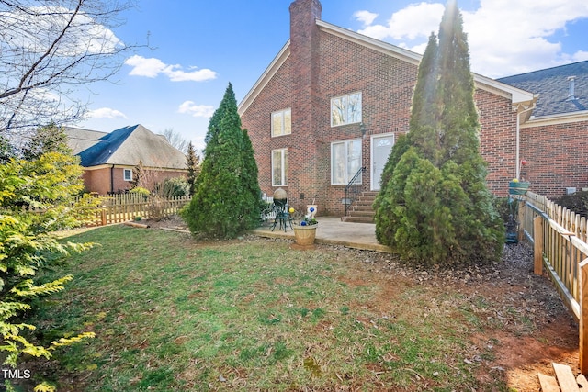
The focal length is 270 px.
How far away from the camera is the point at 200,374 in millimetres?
2164

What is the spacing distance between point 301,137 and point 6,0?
926 cm

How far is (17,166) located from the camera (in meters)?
2.38

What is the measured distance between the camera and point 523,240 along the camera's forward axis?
19.6 feet

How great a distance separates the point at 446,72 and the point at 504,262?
3.35 meters

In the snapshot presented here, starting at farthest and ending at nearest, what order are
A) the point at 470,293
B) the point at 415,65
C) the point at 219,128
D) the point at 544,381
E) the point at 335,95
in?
the point at 335,95
the point at 415,65
the point at 219,128
the point at 470,293
the point at 544,381

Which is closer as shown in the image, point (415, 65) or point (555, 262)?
point (555, 262)

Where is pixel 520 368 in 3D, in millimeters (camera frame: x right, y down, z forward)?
(1785, 1362, 2137)

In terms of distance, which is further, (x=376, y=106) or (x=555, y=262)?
(x=376, y=106)

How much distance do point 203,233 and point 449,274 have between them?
5528 millimetres

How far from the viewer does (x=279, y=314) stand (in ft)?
10.0

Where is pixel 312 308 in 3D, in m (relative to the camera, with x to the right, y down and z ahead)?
(0.22, 1.32, 3.17)

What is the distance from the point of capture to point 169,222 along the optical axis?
34.2 ft

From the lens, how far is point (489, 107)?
8.09 meters

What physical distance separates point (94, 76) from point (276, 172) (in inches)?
384

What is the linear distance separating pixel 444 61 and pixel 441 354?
4.43m

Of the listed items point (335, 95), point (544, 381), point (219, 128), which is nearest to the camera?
point (544, 381)

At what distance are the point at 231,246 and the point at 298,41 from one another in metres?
9.26

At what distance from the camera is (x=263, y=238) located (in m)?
7.01

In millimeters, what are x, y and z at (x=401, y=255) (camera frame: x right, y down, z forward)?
(1769, 978, 4441)

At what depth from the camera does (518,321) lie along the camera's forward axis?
2814mm

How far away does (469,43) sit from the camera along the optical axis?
4.52 metres

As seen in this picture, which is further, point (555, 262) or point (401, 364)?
point (555, 262)
